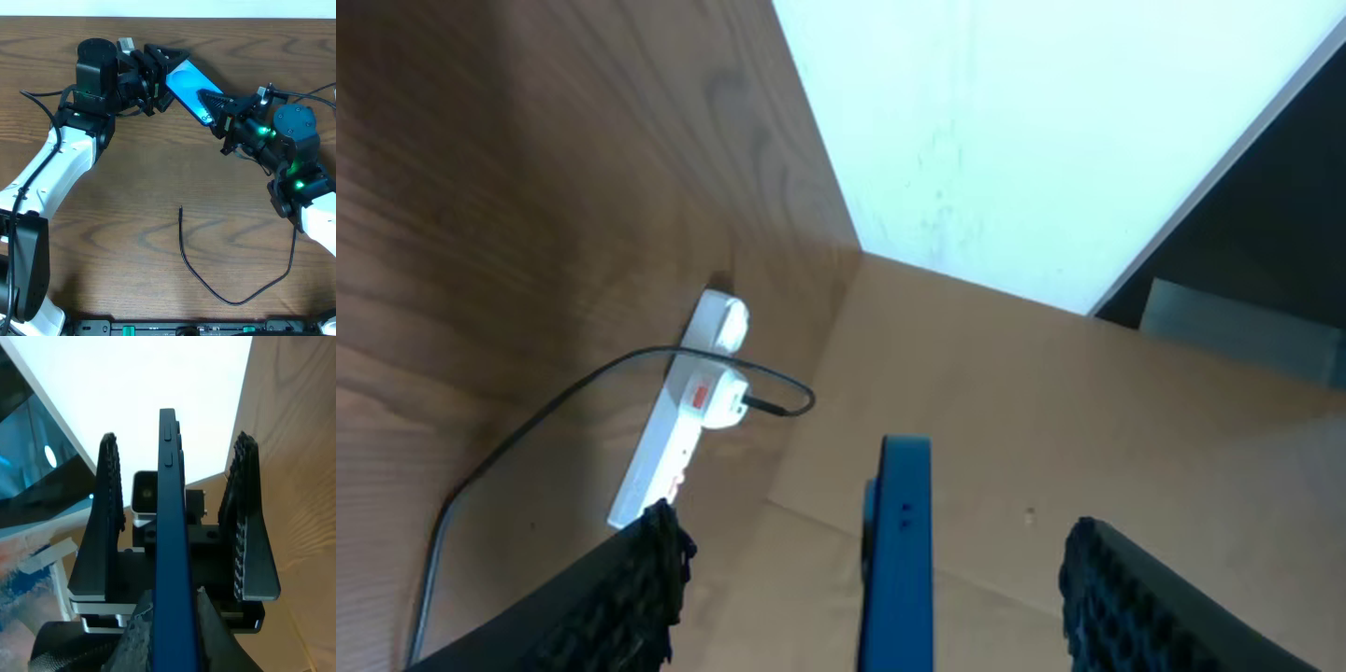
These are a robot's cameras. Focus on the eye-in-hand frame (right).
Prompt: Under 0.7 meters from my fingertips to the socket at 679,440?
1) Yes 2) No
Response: 1

